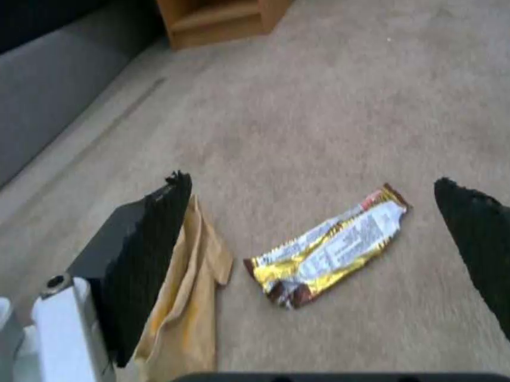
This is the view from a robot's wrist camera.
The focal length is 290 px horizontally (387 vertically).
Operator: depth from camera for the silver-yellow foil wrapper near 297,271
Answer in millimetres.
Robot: Around 339 mm.
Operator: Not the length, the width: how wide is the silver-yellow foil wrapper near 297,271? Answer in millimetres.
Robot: Roughly 67 mm.
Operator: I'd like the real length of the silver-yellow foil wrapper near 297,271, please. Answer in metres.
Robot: Best guess, 0.197 m.
